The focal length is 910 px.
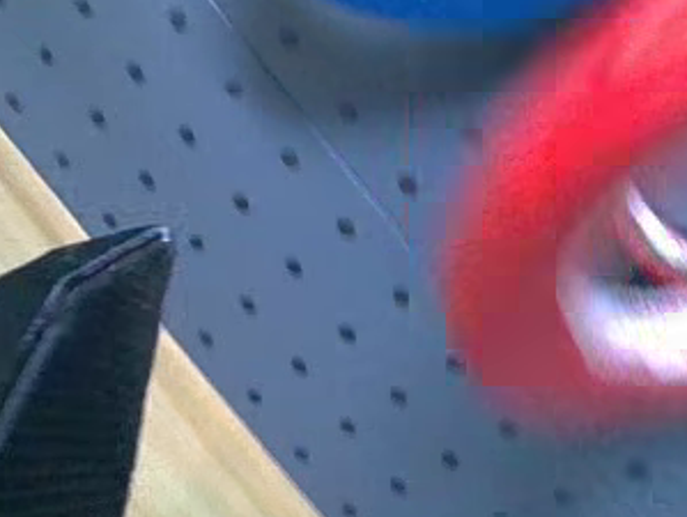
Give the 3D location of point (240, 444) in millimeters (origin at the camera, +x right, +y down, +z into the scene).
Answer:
(-34, 60, 297)

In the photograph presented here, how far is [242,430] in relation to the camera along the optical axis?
0.983 feet

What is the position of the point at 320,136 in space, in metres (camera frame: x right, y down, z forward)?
(-0.007, -0.034, 0.247)

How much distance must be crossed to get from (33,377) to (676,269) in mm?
149

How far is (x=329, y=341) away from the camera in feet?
0.929

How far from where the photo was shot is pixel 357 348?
0.280 metres

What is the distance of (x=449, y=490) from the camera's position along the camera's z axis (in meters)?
0.291

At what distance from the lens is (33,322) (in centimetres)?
7.3

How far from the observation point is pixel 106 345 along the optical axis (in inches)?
3.22

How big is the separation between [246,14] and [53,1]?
0.076 meters

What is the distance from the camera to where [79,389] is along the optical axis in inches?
2.98

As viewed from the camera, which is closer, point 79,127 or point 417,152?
point 417,152

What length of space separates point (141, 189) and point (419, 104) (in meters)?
0.112

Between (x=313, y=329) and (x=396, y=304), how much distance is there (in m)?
0.032

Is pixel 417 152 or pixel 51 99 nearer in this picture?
pixel 417 152

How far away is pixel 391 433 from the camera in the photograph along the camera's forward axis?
0.954 ft

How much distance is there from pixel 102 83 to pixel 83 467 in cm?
22.3

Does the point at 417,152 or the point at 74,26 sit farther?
the point at 74,26

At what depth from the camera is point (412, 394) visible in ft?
0.913

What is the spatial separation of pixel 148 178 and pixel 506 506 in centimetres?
15.5

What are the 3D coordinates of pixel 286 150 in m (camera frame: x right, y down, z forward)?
(-0.017, -0.031, 0.257)
